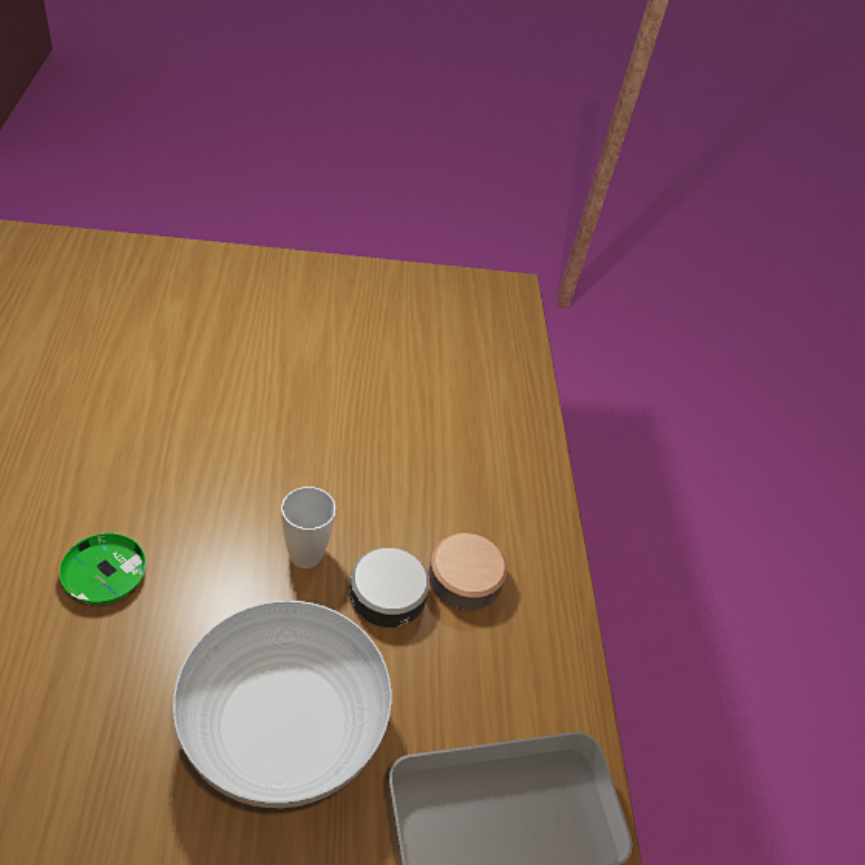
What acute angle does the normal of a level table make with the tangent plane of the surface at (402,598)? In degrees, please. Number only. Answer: 89
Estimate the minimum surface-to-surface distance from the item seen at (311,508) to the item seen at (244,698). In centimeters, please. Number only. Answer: 7.3
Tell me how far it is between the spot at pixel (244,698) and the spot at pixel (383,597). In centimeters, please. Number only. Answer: 17.1
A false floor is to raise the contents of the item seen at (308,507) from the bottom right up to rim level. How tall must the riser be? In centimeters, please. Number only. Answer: 8.3
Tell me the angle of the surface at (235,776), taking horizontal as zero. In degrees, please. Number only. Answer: 37
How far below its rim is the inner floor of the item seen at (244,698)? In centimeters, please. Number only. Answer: 5.9
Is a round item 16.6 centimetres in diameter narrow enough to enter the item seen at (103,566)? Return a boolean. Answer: false
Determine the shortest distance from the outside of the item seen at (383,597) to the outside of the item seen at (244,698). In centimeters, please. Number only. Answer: 4.5
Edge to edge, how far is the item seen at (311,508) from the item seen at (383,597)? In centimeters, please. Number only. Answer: 3.7
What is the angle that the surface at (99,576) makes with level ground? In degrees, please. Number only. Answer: 0
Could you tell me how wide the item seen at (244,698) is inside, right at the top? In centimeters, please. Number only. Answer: 19.3
